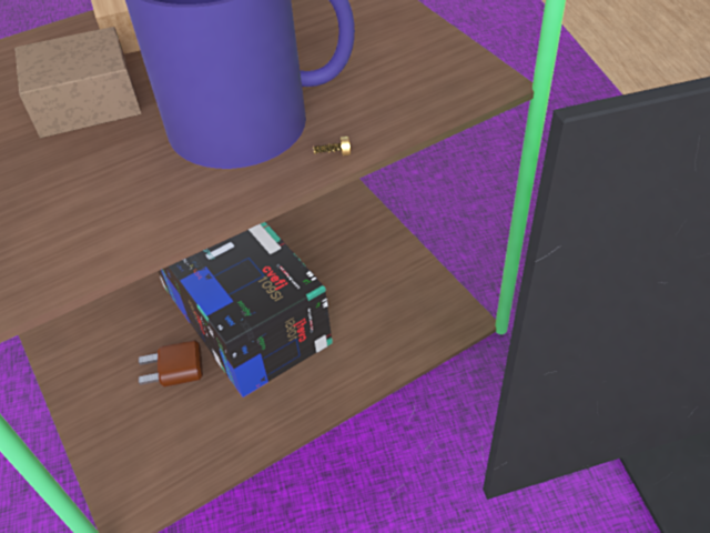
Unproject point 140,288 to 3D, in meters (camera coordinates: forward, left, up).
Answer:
(0.751, 0.219, -0.022)

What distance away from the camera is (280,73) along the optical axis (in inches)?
16.64

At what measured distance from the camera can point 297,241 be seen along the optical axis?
0.783 metres

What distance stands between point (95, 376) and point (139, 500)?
0.447 ft

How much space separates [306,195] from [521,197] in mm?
203

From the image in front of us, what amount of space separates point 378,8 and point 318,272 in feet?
0.928

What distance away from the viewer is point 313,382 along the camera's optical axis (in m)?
0.665

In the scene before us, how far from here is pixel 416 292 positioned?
728 millimetres

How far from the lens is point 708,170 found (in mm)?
289

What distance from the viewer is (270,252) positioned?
25.92 inches

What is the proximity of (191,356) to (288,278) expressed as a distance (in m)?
0.120

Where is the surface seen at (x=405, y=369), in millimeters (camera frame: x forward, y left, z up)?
(669, -47, -95)

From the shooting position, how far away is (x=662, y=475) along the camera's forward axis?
1.911 feet

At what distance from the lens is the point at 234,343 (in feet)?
1.974

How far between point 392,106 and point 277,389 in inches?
11.68

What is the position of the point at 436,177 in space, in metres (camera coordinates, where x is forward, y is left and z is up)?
(0.848, -0.096, 0.105)

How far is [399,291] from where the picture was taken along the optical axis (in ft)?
2.394
